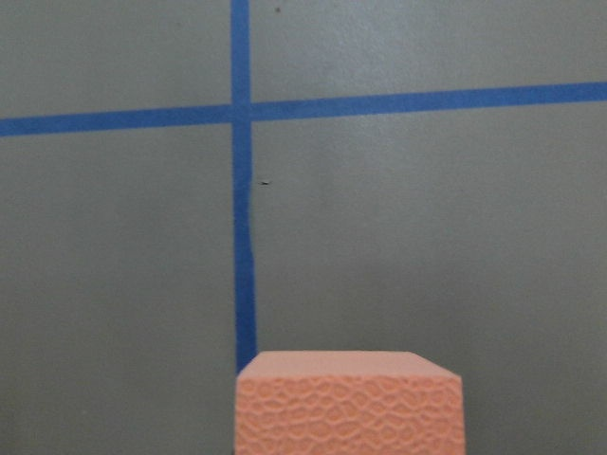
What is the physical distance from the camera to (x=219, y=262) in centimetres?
21.3

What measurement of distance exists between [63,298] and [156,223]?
0.06 m

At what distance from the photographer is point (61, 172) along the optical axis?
22.5cm

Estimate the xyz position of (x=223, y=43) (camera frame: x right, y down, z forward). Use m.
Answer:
(-0.043, -0.098, 0.234)

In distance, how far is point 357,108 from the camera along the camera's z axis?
0.23 meters

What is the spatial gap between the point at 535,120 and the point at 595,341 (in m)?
0.11

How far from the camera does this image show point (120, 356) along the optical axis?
20.7cm

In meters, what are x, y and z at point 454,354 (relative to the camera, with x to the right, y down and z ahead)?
(0.069, 0.059, 0.201)

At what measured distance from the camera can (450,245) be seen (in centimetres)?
21.0

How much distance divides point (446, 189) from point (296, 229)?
7.6 centimetres

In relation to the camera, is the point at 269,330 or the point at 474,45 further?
the point at 474,45

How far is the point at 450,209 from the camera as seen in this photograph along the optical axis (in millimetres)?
213

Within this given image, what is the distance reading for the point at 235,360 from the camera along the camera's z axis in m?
0.20

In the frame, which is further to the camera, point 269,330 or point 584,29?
point 584,29

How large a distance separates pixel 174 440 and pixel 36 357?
0.255 feet

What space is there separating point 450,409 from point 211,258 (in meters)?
0.13

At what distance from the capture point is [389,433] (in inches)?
4.89

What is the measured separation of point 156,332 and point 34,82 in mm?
150

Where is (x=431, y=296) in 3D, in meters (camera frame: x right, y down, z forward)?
(0.060, 0.033, 0.206)

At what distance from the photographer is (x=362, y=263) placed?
0.21 meters
